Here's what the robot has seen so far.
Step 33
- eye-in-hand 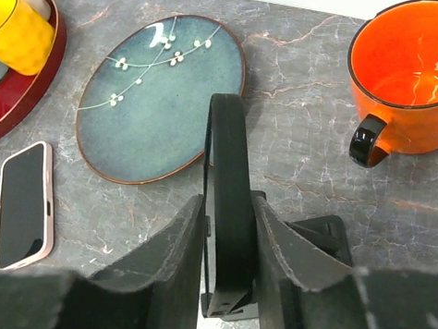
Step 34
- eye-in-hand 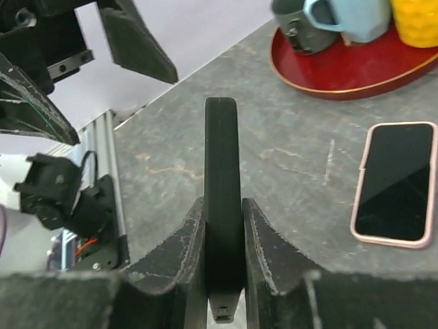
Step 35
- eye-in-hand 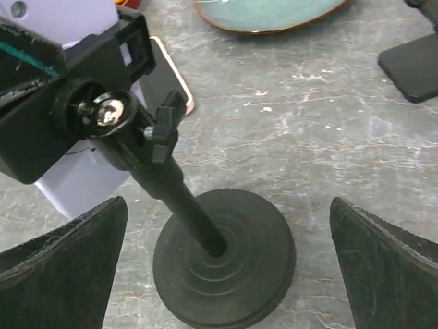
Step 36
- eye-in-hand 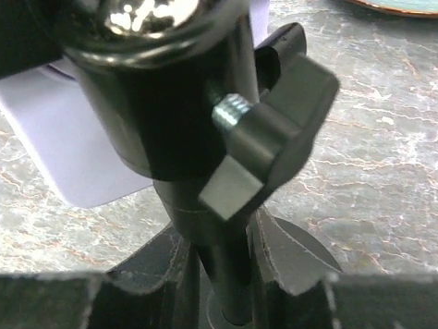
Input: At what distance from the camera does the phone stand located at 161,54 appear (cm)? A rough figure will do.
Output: I'd say 5 cm.
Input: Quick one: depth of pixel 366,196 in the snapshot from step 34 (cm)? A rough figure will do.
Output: It's about 39 cm away.
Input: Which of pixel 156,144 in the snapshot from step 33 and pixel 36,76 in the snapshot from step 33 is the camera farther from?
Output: pixel 36,76 in the snapshot from step 33
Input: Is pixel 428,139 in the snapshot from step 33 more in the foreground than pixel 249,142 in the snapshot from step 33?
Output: Yes
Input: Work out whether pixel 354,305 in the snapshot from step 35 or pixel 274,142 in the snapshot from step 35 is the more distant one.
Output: Pixel 274,142 in the snapshot from step 35 is the farther one.
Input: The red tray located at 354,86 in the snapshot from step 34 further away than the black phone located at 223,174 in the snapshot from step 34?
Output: Yes
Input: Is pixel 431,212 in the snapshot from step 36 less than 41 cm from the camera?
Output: Yes
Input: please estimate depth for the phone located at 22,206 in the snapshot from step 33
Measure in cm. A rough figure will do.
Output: Estimated at 43 cm.
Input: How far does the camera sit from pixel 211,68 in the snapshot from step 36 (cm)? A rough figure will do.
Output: Depth: 6 cm.
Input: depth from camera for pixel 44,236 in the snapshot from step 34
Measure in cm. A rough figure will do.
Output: That's 66 cm.
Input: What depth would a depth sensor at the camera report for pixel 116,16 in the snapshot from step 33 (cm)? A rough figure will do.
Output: I'd estimate 52 cm.
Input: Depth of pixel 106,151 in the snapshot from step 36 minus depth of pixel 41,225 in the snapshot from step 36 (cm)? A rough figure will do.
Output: My estimate is -13 cm.
